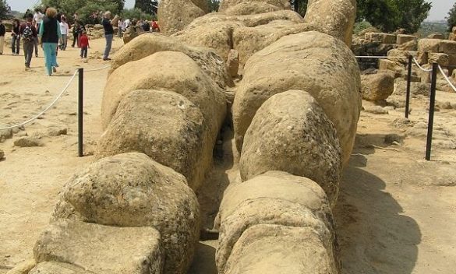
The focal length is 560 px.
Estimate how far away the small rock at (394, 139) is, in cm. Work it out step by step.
Opposite edges: (383, 138), (404, 138)
Real span: about 29.3 cm
Span in the image = 404 - 383 = 21 px
Distance from the camera = focal length * real span / span in the image = 560 * 29.3 / 21 = 781.3 cm
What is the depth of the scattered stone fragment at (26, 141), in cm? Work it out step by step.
Opposite edges: (13, 143), (43, 143)
Real span: about 36.2 cm
Span in the image = 43 - 13 = 30 px
Distance from the camera = focal length * real span / span in the image = 560 * 36.2 / 30 = 675.7 cm
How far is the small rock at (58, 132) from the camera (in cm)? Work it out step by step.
Opposite edges: (48, 132), (67, 131)
Real span: about 25.2 cm
Span in the image = sqrt((67 - 48)^2 + (132 - 131)^2) = 19 px
Distance from the camera = focal length * real span / span in the image = 560 * 25.2 / 19 = 742.7 cm
